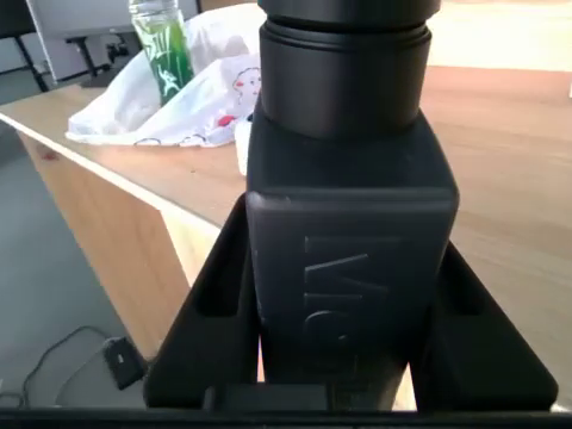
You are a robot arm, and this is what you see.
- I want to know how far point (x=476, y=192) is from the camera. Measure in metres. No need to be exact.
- approx. 0.33 metres
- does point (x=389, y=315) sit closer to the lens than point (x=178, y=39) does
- yes
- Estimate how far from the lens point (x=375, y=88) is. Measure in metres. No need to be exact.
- approx. 0.07 metres
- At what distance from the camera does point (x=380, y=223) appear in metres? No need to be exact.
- approx. 0.07 metres
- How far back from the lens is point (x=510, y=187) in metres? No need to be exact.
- approx. 0.33 metres
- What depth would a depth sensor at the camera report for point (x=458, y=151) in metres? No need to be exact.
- approx. 0.39 metres
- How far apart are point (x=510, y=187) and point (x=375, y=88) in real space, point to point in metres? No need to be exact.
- approx. 0.31 metres
